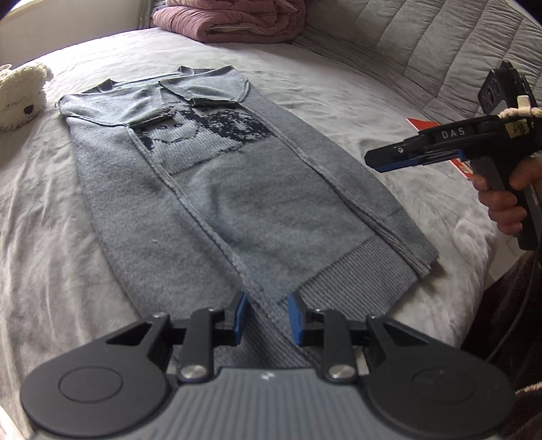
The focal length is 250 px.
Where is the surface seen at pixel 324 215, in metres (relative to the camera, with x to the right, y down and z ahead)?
(0.056, -0.023, 0.243)

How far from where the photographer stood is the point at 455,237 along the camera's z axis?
283 mm

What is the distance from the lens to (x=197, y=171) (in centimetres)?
24.6

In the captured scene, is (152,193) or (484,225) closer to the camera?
(152,193)

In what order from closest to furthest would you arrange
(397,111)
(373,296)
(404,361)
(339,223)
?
(404,361)
(373,296)
(339,223)
(397,111)

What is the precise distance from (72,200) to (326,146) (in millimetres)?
304

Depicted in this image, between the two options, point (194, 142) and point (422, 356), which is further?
point (194, 142)

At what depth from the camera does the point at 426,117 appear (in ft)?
2.01

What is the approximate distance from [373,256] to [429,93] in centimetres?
77.5

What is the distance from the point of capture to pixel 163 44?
0.65 meters

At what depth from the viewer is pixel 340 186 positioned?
26.5cm

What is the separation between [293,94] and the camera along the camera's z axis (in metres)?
0.46

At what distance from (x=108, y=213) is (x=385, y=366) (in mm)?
218

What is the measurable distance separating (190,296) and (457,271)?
0.965 feet

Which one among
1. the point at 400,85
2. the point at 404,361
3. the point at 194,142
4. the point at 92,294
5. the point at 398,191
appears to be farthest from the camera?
the point at 400,85

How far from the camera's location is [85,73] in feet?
1.36

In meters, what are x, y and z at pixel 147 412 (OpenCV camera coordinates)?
(-0.028, 0.041, 0.044)

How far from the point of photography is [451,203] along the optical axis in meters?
0.34

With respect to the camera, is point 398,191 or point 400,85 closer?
point 398,191

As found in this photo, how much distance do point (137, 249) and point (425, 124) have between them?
0.75 meters

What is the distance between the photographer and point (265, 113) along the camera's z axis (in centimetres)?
34.4

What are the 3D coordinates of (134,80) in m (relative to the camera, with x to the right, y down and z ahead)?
(-0.267, -0.320, 0.386)

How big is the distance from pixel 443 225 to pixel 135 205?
0.37 m
